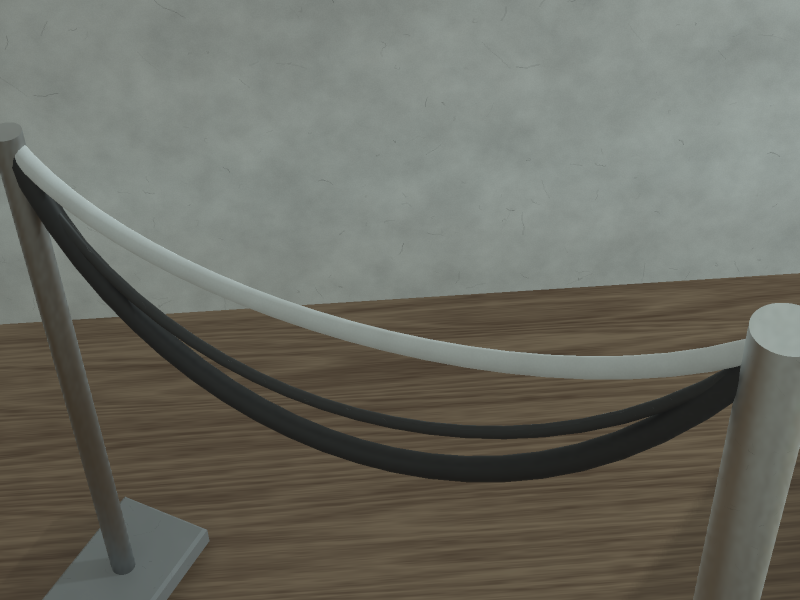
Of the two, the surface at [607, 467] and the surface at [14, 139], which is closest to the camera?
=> the surface at [14, 139]
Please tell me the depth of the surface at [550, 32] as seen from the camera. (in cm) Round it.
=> 106 centimeters.
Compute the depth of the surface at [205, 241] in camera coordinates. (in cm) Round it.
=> Looks like 118 centimeters.
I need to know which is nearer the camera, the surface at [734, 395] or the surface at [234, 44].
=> Going with the surface at [734, 395].
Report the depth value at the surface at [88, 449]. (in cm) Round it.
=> About 74 centimeters from the camera.
